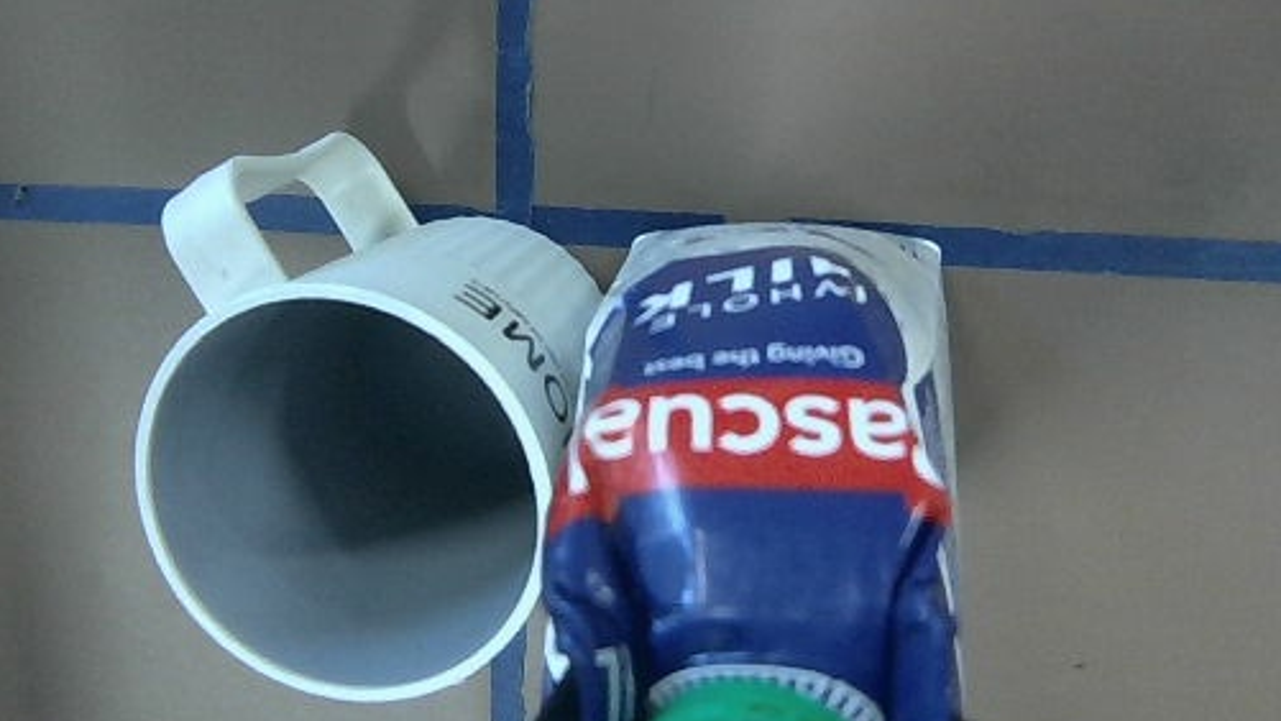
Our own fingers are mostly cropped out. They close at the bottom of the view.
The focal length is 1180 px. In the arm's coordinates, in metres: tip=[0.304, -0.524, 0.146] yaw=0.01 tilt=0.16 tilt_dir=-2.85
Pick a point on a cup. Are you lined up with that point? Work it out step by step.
Cup: at (356, 425)
Spot straight below the gripper: (775, 410)
Error right in the image ≈ -0.102 m
Error up in the image ≈ 0.001 m
Image right, in the arm's axes = (cos(yaw), sin(yaw)) = (cos(0.01), sin(0.01)) = (1.000, 0.010)
Image up, in the arm's axes = (-sin(yaw), cos(yaw)) = (-0.010, 1.000)
Move = error right × image right + error up × image up = -0.102 × (1.000, 0.010) + 0.001 × (-0.010, 1.000) = (-0.102, 0.000) m
Goal = tip + move = (0.304, -0.524) + (-0.102, 0.000) = (0.202, -0.524) m
Distance to move = √((-0.102)² + 0.000²) = 0.102 m
Lined up (within 0.02 m)? 0.102 ≥ 0.02, so no
